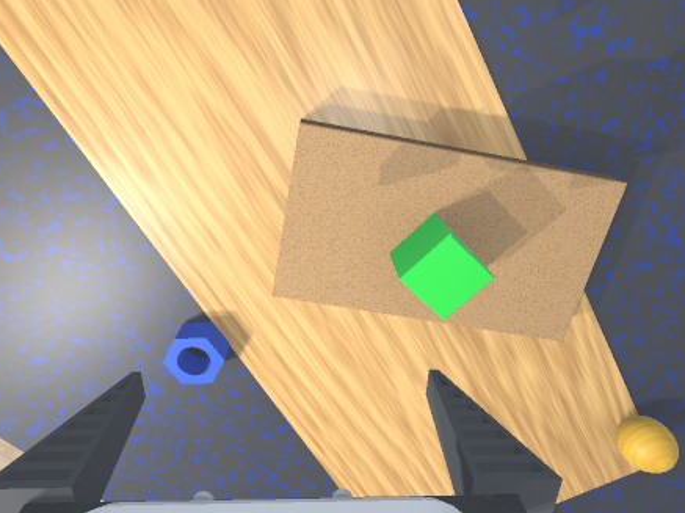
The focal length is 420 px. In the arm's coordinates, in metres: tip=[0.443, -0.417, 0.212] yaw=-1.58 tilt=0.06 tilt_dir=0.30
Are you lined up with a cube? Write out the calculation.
Cube: at (439, 267)
Where the gripper would land: (302, 249)
Offset right in the image ≈ 0.079 m
Offset up in the image ≈ 0.006 m (measured in the arm's xy plane; from this camera angle, the point appears below the landing spot)
Image right, in the arm's axes = (cos(yaw), sin(yaw)) = (cos(-1.58), sin(-1.58)) = (-0.009, -1.000)
Image up, in the arm's axes = (-sin(yaw), cos(yaw)) = (1.000, -0.009)
Move = offset right × image right + offset up × image up = 0.079 × (-0.009, -1.000) + 0.006 × (1.000, -0.009) = (0.005, -0.079) m
New position = tip + move = (0.443, -0.417) + (0.005, -0.079) = (0.448, -0.496) m
Distance to move = √(0.005² + (-0.079)²) = 0.079 m
Lined up (within 0.02 m)? 0.079 ≥ 0.02, so no
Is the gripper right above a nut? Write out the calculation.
Nut: at (195, 364)
Where the gripper would land: (302, 249)
Offset right in the image ≈ -0.082 m
Offset up in the image ≈ -0.100 m
Image right, in the arm's axes = (cos(yaw), sin(yaw)) = (cos(-1.58), sin(-1.58)) = (-0.009, -1.000)
Image up, in the arm's axes = (-sin(yaw), cos(yaw)) = (1.000, -0.009)
Move = offset right × image right + offset up × image up = -0.082 × (-0.009, -1.000) + (-0.100) × (1.000, -0.009) = (-0.099, 0.083) m
New position = tip + move = (0.443, -0.417) + (-0.099, 0.083) = (0.344, -0.334) m
Distance to move = √((-0.099)² + 0.083²) = 0.129 m
Lined up (within 0.02 m)? 0.129 ≥ 0.02, so no
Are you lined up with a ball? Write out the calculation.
Ball: at (646, 444)
Where the gripper would land: (302, 249)
Offset right in the image ≈ 0.257 m
Offset up in the image ≈ -0.155 m
Image right, in the arm's axes = (cos(yaw), sin(yaw)) = (cos(-1.58), sin(-1.58)) = (-0.009, -1.000)
Image up, in the arm's axes = (-sin(yaw), cos(yaw)) = (1.000, -0.009)
Move = offset right × image right + offset up × image up = 0.257 × (-0.009, -1.000) + (-0.155) × (1.000, -0.009) = (-0.157, -0.256) m
New position = tip + move = (0.443, -0.417) + (-0.157, -0.256) = (0.286, -0.673) m
Distance to move = √((-0.157)² + (-0.256)²) = 0.300 m
Lined up (within 0.02 m)? 0.300 ≥ 0.02, so no
